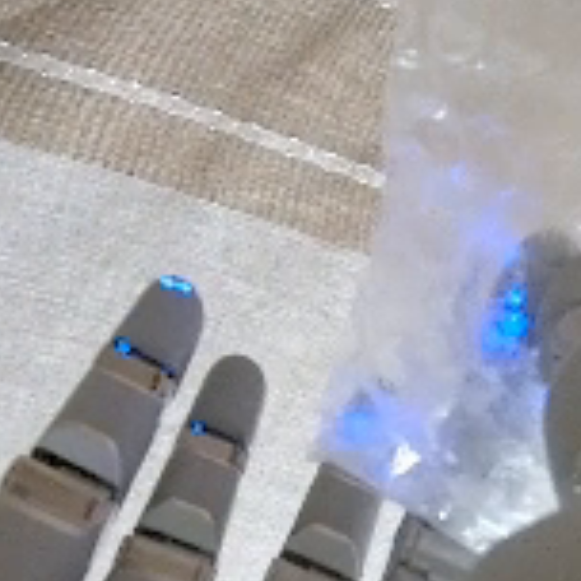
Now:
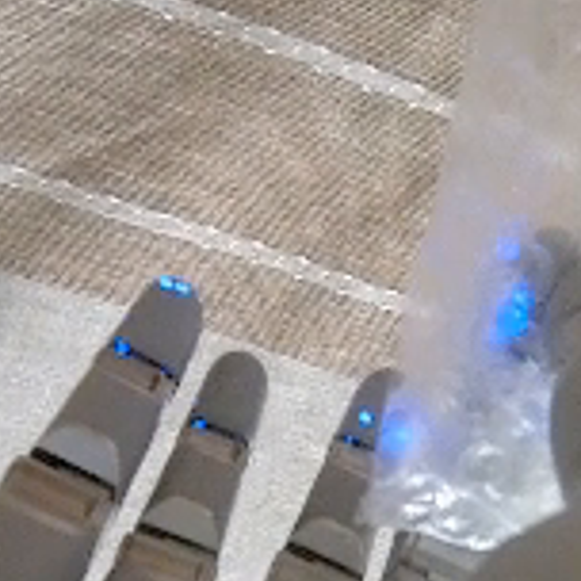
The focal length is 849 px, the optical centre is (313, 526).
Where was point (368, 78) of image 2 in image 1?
out of view
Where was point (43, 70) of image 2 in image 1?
out of view
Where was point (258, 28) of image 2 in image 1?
out of view
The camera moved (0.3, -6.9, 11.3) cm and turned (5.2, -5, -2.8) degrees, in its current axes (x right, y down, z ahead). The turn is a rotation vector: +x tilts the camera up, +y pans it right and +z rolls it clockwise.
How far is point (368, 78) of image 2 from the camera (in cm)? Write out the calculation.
Same point in image 1: out of view, so can't triangulate
Depth ≈ 49.5 cm
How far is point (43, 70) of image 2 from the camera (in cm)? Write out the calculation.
Same point in image 1: out of view, so can't triangulate
Depth ≈ 49.0 cm
